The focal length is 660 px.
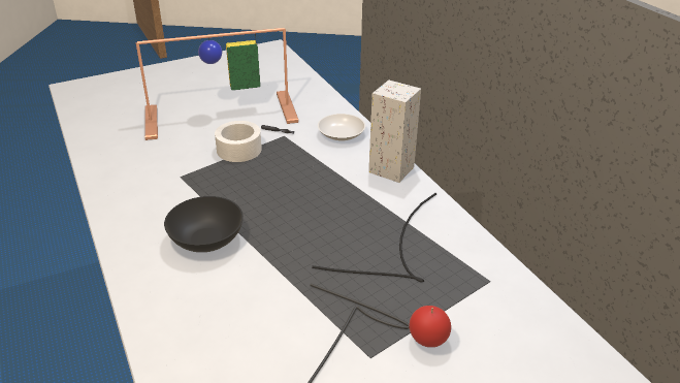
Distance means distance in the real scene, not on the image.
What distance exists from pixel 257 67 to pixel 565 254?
2.807ft

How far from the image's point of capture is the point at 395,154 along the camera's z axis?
1.390m

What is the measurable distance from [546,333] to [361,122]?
2.298 ft

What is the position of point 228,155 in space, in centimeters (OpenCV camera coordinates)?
(-25.2, -8.2, 147.6)

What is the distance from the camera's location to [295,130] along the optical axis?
160.1 cm

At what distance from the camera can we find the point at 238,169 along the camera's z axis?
145.8 centimetres

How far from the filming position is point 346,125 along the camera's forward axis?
1.611m

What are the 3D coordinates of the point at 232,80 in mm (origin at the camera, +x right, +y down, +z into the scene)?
(-264, -275, 1606)

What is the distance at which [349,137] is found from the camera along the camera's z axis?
153.2 centimetres

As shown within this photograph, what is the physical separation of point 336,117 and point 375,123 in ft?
0.839

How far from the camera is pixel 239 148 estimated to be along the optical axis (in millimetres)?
1463

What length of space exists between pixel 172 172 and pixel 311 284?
1.564ft

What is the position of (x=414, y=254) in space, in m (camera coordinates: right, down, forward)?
(0.138, 0.117, 1.237)

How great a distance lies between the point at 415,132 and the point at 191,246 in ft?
1.759

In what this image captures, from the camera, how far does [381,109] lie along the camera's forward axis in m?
1.351

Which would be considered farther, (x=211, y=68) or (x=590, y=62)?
(x=211, y=68)

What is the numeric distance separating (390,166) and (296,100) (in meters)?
0.425

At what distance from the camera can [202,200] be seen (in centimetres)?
129.5

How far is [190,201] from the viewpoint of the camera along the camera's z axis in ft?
4.220
